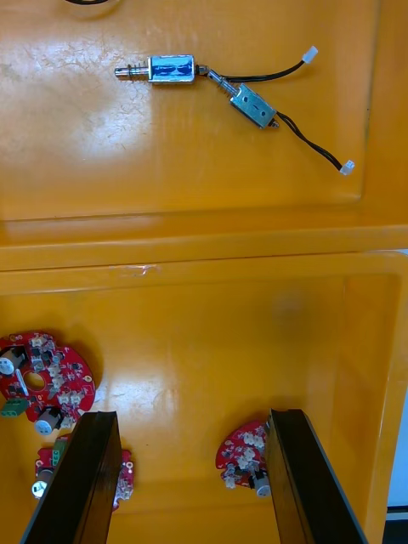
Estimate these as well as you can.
Q1. What distance is point <21, 34> from the camera at in metres? Reply in plain English.
A1. Depth: 0.214 m.

Q2. If I'm looking through this camera, how far away is point <77, 209> in metres? Reply in plain English.
A2. The depth is 0.249 m.

Q3. Distance of point <303, 325> from the lens in metres? Reply in plain English.
A3. About 0.284 m from the camera.

